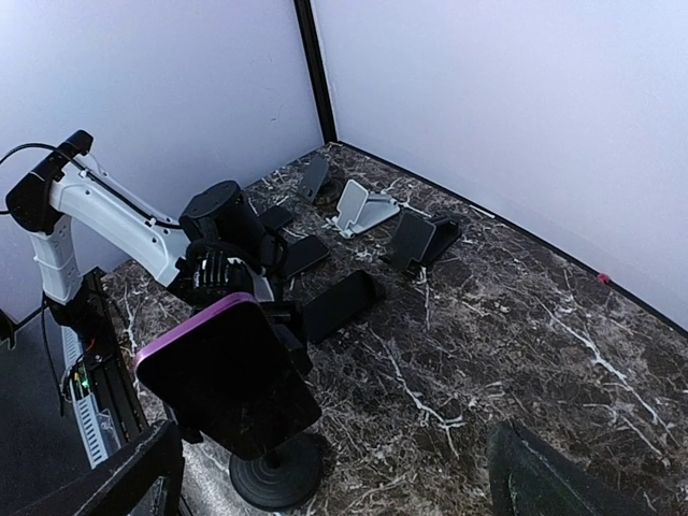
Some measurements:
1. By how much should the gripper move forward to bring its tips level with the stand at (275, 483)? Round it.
6 in
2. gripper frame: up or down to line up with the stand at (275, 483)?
down
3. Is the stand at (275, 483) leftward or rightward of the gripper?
left
